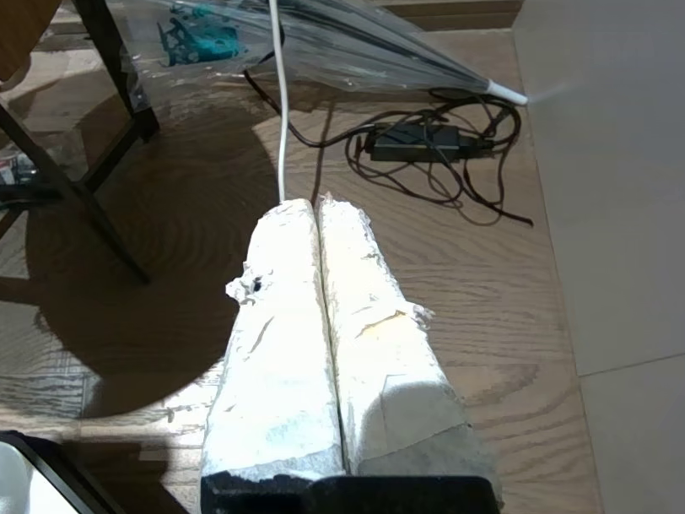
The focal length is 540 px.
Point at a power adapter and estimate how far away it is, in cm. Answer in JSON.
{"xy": [402, 144], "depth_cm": 71.6}
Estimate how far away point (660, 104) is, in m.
0.449
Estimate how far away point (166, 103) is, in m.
0.768
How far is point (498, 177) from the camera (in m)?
0.696
